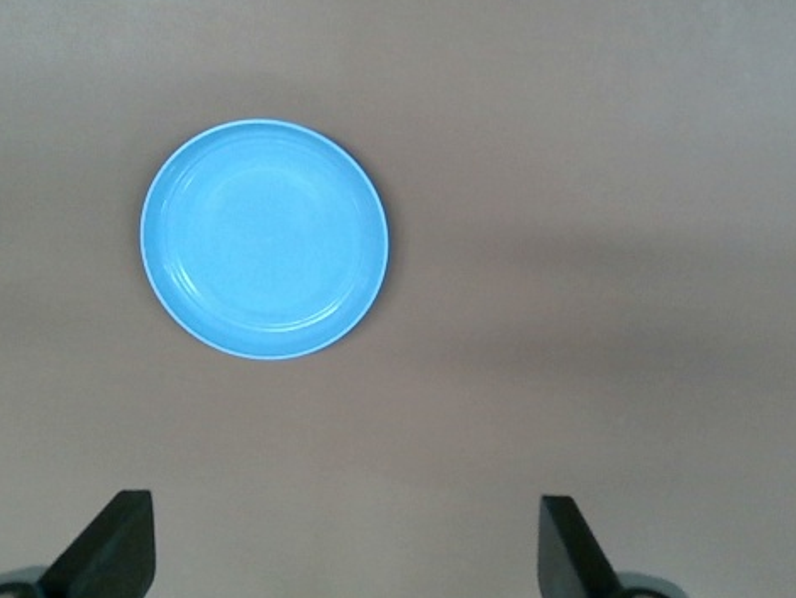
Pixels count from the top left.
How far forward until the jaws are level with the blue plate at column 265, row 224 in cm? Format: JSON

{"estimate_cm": 38.5}

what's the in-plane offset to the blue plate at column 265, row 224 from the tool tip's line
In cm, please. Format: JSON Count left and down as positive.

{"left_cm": 9.3, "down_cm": -5.2}

